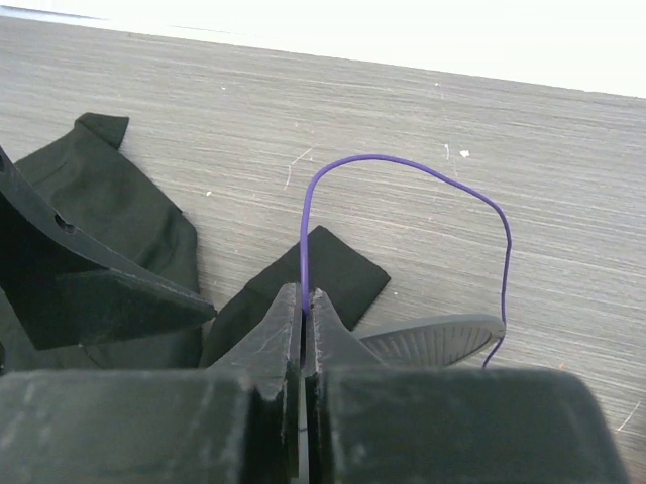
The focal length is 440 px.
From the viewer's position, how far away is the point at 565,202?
0.402 metres

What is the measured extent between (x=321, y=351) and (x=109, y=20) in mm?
675

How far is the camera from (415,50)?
50.2 centimetres

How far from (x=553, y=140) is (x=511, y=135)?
0.131 ft

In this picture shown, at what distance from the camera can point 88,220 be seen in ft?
1.415

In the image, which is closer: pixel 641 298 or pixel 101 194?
pixel 641 298

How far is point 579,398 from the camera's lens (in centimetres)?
3.4

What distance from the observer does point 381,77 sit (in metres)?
0.495

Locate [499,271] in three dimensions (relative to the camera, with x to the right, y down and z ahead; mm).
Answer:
(152, 26, 380)

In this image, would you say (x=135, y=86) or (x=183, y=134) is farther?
(x=135, y=86)

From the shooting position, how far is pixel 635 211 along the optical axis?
15.40 inches

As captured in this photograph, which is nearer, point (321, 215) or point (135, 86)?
point (321, 215)

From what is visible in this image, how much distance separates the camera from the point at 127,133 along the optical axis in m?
0.501

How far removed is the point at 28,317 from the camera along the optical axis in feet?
0.552

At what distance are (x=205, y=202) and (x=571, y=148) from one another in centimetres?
36.6

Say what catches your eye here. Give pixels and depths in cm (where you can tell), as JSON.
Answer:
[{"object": "grey spool", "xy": [437, 339]}, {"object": "cable", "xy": [387, 157]}, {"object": "table", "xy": [598, 202], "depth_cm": 39.9}]

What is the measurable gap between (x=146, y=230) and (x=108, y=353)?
0.123 metres

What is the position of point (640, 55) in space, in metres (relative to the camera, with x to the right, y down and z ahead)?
(0.317, -0.186, 0.440)
